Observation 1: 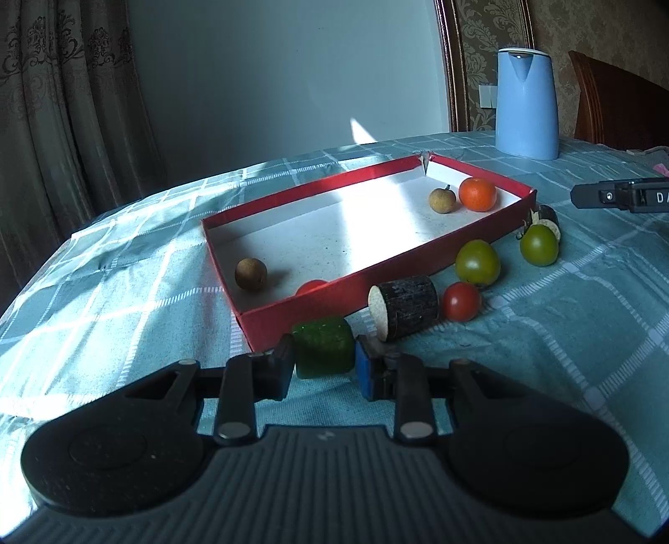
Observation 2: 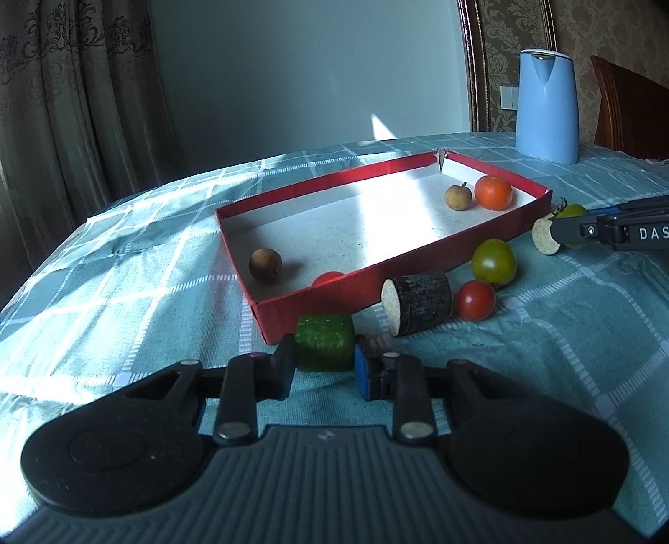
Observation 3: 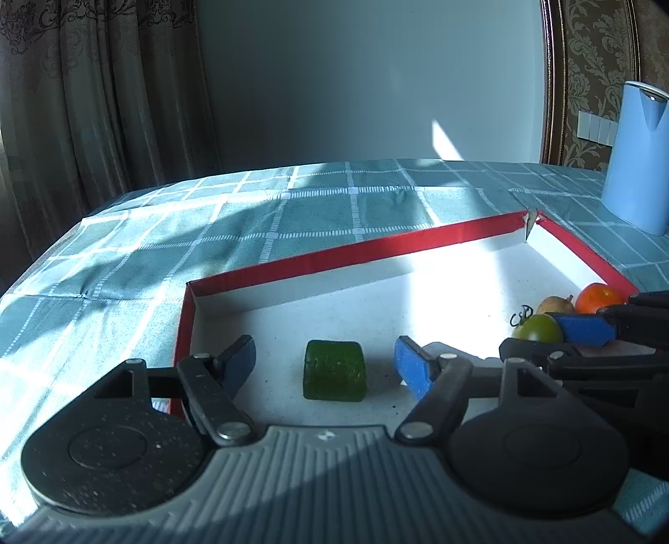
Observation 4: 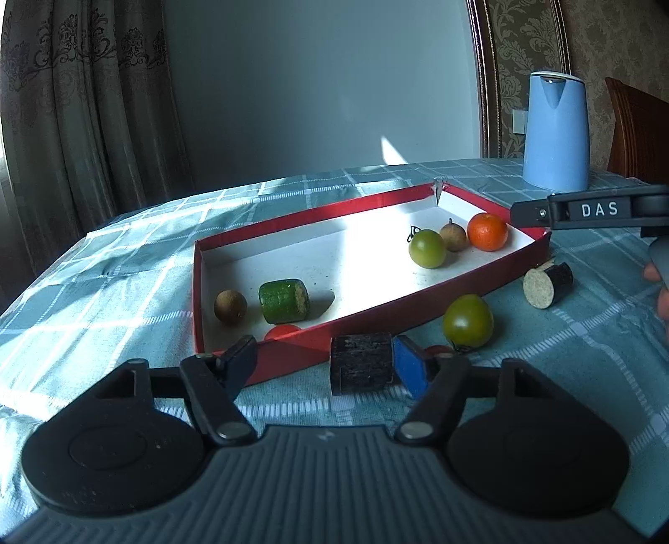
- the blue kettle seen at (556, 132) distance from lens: 42cm
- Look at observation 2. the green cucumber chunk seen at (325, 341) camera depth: 15cm
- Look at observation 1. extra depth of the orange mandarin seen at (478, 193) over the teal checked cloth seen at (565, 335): 16cm
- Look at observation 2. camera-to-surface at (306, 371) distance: 15cm
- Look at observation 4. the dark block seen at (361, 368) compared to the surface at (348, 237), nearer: the dark block seen at (361, 368)
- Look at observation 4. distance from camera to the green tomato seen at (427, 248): 27cm
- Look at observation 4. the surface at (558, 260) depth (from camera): 26cm
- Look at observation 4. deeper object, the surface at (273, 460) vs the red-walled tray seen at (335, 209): the red-walled tray seen at (335, 209)
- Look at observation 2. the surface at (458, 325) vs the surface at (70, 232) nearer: the surface at (458, 325)
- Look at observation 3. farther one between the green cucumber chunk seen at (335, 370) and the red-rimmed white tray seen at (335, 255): the red-rimmed white tray
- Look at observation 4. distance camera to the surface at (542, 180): 47cm
